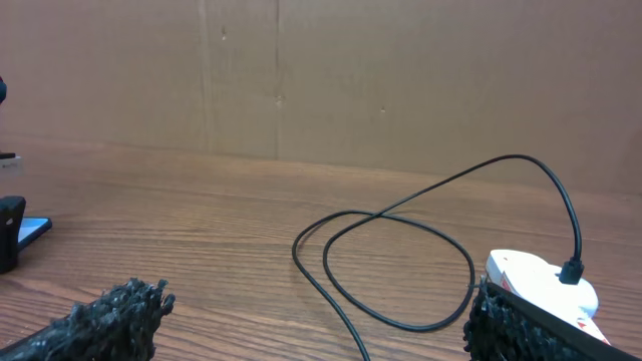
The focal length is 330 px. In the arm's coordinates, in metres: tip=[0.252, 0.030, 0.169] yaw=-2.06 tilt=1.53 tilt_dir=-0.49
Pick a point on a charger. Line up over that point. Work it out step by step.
Charger: pixel (381, 213)
Spot straight below the gripper: below the picture
Offset right in the picture ≈ 0.097 m
Offset up in the picture ≈ 0.331 m
Picture right, in the arm's axes = (cos(yaw), sin(yaw)) = (cos(-2.06), sin(-2.06)) = (-0.470, -0.883)
Picture up, in the arm's axes = (-sin(yaw), cos(yaw)) = (0.883, -0.470)
Move = offset right × picture right + offset up × picture up = 0.097 × (-0.470, -0.883) + 0.331 × (0.883, -0.470) = (0.247, -0.241) m
Goal = tip + move = (0.252, 0.030) + (0.247, -0.241) = (0.499, -0.211) m
Distance to move = √(0.247² + (-0.241)²) = 0.345 m
Lined up to begin with (within 0.02 m)? 0.345 ≥ 0.02, so no
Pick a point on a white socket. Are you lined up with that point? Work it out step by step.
White socket: pixel (542, 281)
Spot straight below the gripper: below the picture
Offset right in the picture ≈ 0.200 m
Offset up in the picture ≈ 0.145 m
Picture right, in the arm's axes = (cos(yaw), sin(yaw)) = (cos(-2.06), sin(-2.06)) = (-0.470, -0.883)
Picture up, in the arm's axes = (-sin(yaw), cos(yaw)) = (0.883, -0.470)
Move = offset right × picture right + offset up × picture up = 0.200 × (-0.470, -0.883) + 0.145 × (0.883, -0.470) = (0.034, -0.245) m
Goal = tip + move = (0.252, 0.030) + (0.034, -0.245) = (0.286, -0.215) m
Distance to move = √(0.034² + (-0.245)²) = 0.247 m
Lined up (within 0.02 m)? 0.247 ≥ 0.02, so no
